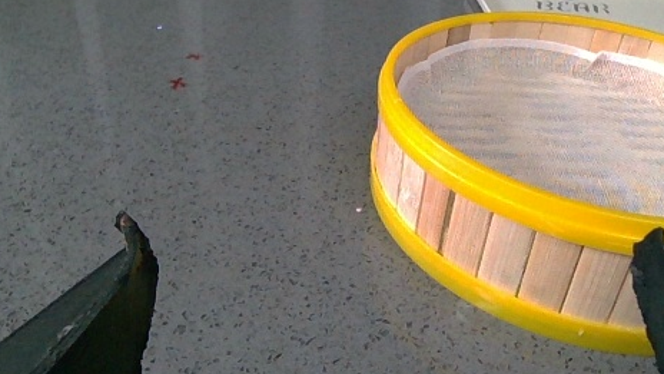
Query: Need to know: does aligning with the steamer at [591, 166] require a leftward move of the jaws? Write 1 for yes and 0 for no.
Result: 0
Query: Along the line the hand is pointing, how far ahead of the fingertips does the steamer at [591, 166] lie?
Result: About 172 mm.
